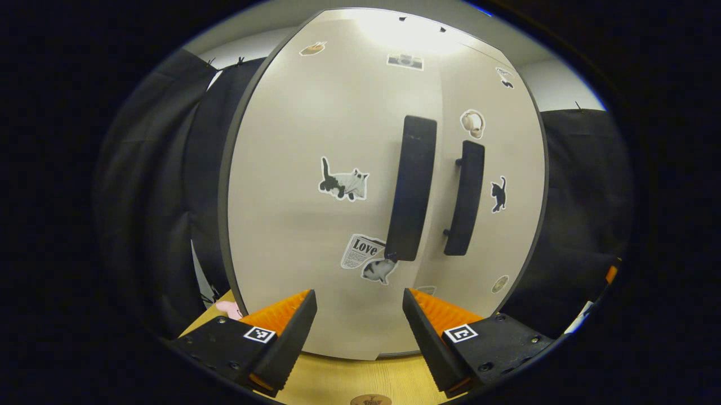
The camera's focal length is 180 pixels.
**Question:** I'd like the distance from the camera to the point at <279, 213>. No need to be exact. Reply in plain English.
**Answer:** Its depth is about 18 cm.

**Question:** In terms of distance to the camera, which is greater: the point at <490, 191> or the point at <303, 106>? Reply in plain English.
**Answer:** It's the point at <490, 191>.

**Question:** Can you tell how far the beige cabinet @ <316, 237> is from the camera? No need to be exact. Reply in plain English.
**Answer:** Maybe 19 cm.

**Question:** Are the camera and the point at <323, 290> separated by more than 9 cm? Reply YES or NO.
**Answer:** YES

